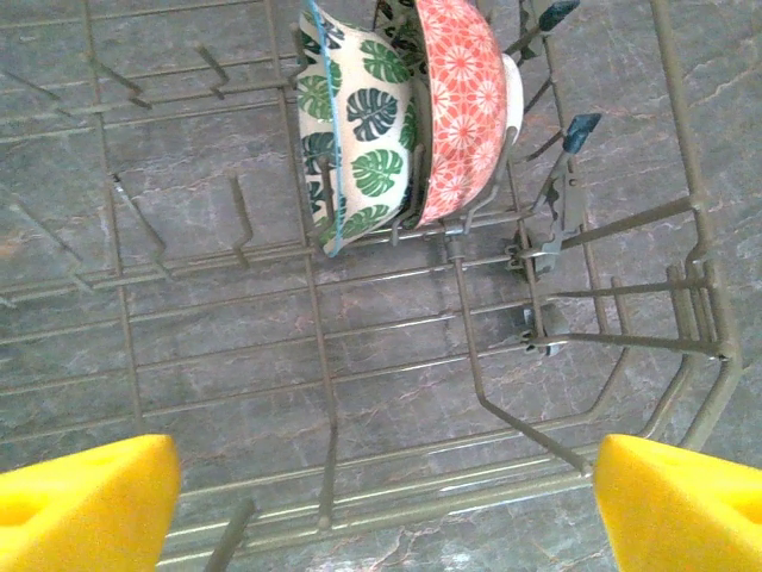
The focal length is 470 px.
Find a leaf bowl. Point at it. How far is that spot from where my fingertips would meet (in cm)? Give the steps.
Where the fingertips would meet: pixel (387, 457), depth: about 9.3 cm
Leaf bowl: pixel (353, 88), depth: about 18.6 cm
Forward = object depth - fingertip depth = 18.6 - 9.3 = 9.3 cm
Right of the fingertips: about -1.4 cm
Down from the fingertips: about -11.2 cm
Total distance = sqrt(forward^2 + right^2 + down^2) = sqrt(9.3^2 + (-1.4)^2 + (-11.2)^2) = 14.6 cm
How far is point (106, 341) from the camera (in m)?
0.296
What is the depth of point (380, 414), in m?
0.304
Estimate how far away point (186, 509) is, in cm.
29.0
